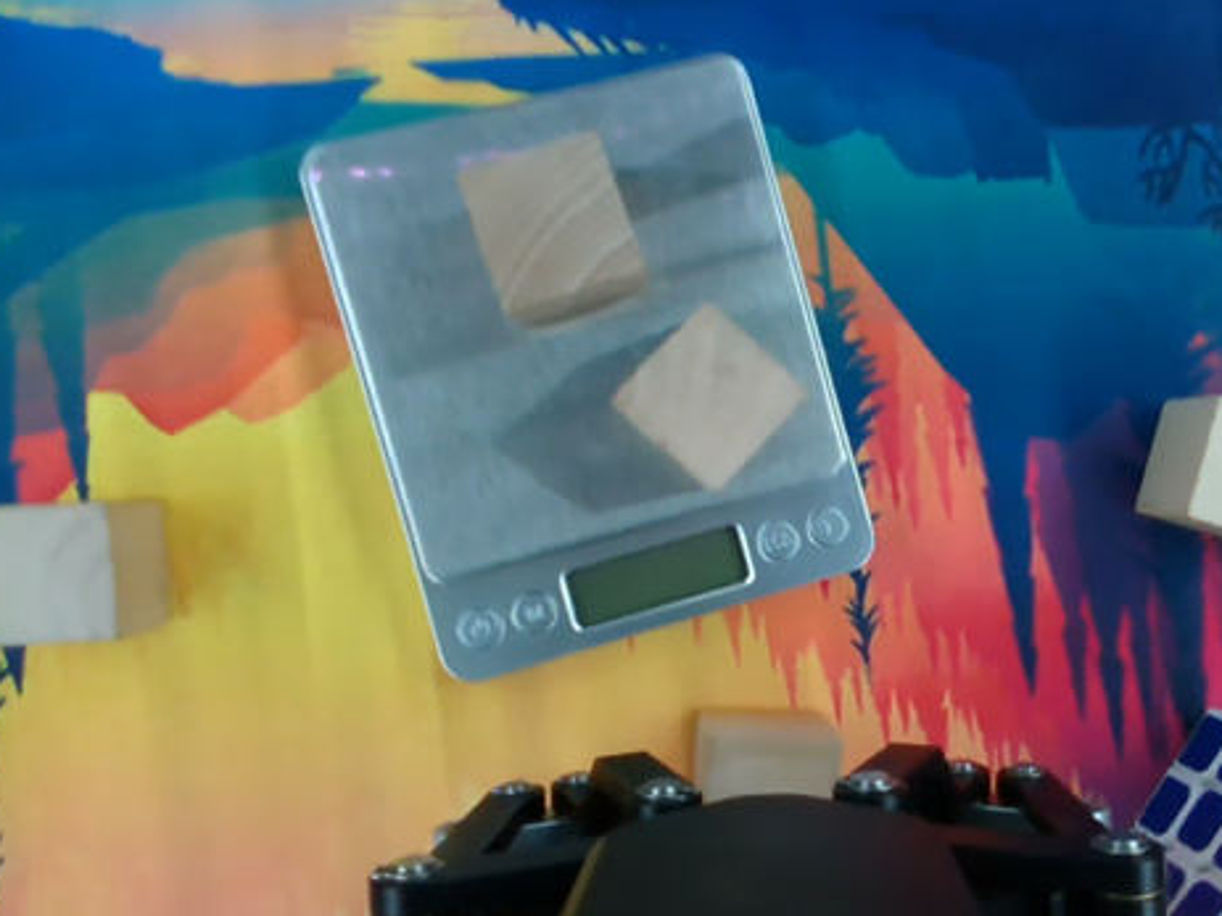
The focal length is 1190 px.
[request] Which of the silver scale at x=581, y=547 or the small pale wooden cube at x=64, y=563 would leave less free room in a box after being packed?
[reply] the silver scale
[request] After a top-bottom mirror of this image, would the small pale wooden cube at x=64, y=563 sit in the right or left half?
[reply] left
